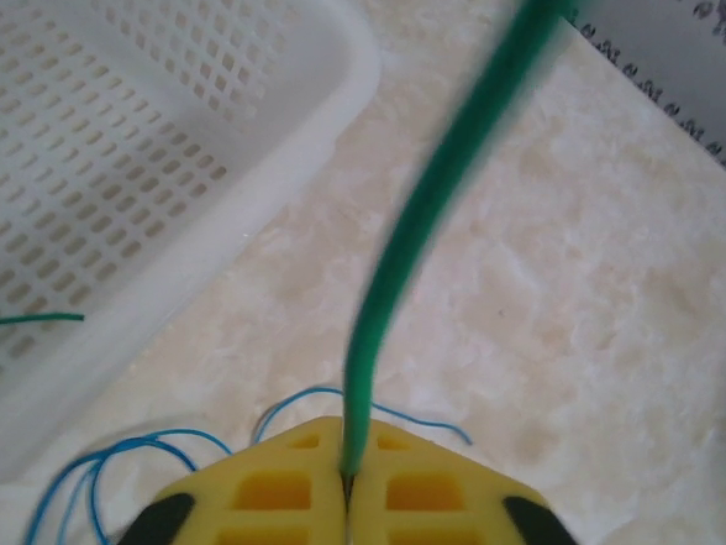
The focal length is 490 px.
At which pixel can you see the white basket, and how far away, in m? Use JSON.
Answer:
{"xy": [145, 152], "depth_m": 0.252}

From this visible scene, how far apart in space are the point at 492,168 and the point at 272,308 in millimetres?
189

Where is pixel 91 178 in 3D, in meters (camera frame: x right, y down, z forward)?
(-0.137, -0.047, 0.238)

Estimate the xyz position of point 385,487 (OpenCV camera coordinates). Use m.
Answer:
(0.003, 0.031, 0.070)

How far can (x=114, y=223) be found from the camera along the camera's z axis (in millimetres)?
235

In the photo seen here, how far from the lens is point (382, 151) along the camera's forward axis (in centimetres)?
31.6

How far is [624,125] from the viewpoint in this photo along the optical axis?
1.365 feet

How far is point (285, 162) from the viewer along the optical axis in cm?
16.6

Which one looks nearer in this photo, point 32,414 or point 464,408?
point 32,414

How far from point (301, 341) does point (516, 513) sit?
202 mm

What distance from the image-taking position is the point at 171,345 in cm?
23.3

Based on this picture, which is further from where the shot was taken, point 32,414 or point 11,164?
point 11,164

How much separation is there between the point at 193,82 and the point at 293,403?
0.553 ft

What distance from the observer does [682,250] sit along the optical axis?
388 mm

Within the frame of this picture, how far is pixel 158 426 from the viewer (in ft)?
0.719

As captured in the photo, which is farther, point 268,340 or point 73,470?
point 268,340

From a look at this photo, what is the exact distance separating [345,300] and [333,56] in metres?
0.131

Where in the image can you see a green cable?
(433, 203)

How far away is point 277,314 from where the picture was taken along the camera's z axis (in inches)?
10.09
